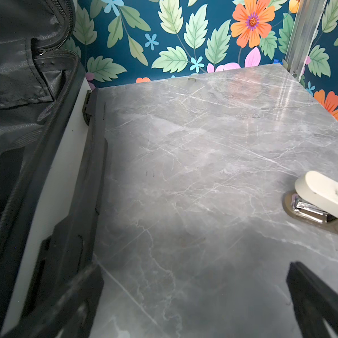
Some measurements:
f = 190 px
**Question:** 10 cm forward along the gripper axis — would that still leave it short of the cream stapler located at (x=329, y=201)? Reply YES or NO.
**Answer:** NO

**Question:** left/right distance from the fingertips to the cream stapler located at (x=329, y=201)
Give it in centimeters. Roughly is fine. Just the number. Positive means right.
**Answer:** 12

